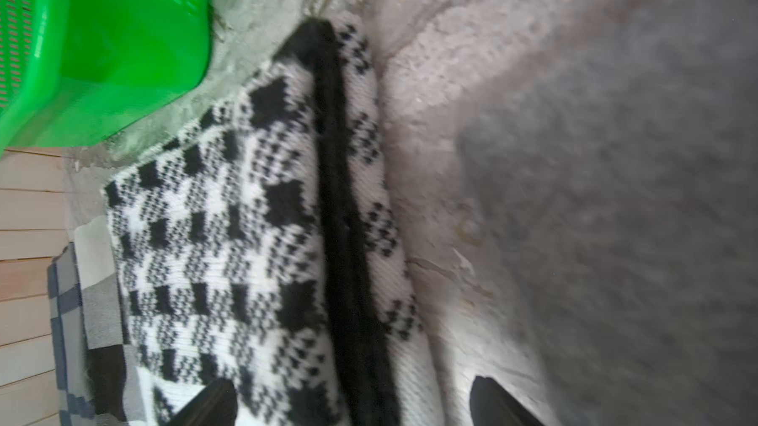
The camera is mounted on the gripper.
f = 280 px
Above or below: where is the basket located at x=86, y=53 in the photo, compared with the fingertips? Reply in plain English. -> The basket located at x=86, y=53 appears above the fingertips in the photo.
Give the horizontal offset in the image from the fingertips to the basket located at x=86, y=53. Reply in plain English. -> Probably 16.3 centimeters left.
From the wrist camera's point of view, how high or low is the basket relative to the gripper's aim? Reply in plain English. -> Go 10.2 centimeters up.
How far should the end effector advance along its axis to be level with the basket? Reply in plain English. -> 13.0 centimeters or so.
